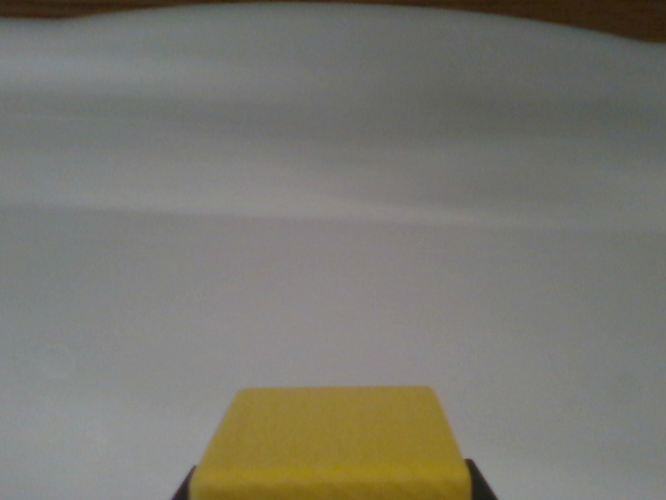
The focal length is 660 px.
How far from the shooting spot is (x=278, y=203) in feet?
0.882

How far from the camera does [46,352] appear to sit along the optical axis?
0.282 meters

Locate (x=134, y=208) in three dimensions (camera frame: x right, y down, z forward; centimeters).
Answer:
(-8.1, -1.7, 27.1)

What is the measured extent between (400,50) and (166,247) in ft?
0.404

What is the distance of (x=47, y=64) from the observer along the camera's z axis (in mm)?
262

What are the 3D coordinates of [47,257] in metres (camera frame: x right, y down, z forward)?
(-0.118, 0.003, 0.276)

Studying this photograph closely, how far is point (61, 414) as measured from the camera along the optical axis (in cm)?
28.5

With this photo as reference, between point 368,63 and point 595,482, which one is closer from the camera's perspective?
point 368,63

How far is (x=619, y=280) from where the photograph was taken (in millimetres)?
270

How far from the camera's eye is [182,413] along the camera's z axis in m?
0.283

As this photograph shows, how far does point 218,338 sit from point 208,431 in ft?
0.135

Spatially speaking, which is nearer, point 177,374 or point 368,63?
point 368,63

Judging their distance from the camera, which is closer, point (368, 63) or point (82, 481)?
point (368, 63)

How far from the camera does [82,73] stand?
0.863 feet

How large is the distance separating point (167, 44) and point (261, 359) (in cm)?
13.2

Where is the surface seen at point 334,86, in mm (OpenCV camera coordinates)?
(1, -64, 261)

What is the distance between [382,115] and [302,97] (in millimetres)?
32

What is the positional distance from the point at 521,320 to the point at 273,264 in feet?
0.347

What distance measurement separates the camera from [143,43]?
26.0cm

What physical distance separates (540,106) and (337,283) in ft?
0.351

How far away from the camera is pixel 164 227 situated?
0.892 feet
